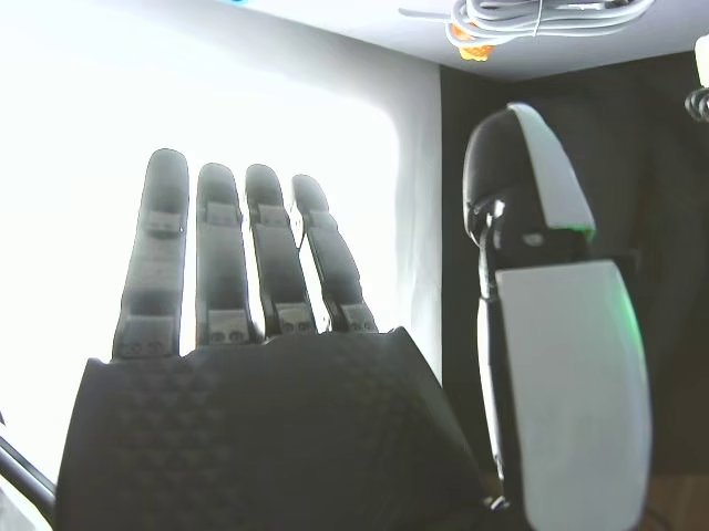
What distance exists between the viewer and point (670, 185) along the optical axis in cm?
60.1

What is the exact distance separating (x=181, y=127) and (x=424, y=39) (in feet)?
1.186

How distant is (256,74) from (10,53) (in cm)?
24.5

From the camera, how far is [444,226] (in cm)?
70.1

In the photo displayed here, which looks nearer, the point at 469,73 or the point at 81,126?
the point at 81,126

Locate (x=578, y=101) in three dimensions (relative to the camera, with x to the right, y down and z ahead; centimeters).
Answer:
(42.0, -34.8, 64.2)

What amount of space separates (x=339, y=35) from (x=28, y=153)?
1.341ft

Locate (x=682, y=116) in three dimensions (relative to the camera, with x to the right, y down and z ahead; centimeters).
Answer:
(56.0, -28.9, 56.5)

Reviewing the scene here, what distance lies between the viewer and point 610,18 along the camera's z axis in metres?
0.305

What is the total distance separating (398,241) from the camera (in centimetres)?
64.3

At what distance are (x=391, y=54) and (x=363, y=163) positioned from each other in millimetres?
177

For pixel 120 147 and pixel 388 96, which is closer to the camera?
pixel 120 147

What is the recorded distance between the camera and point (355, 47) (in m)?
0.508

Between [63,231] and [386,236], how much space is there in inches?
17.65

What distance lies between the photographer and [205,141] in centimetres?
42.6

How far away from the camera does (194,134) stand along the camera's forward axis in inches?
16.41

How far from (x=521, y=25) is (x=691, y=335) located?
0.667 m

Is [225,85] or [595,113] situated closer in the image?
[225,85]

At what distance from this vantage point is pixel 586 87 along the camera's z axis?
2.068ft

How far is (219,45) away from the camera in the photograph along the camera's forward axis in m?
0.407

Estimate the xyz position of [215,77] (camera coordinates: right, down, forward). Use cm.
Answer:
(-16.9, -24.9, 41.3)
